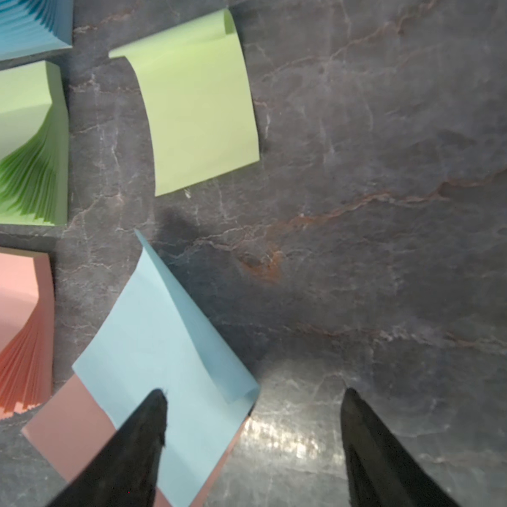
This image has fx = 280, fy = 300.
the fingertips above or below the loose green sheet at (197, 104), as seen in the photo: below
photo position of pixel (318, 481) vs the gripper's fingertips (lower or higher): lower
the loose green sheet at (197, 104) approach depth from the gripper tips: 73 millimetres
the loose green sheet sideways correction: left by 24 millimetres
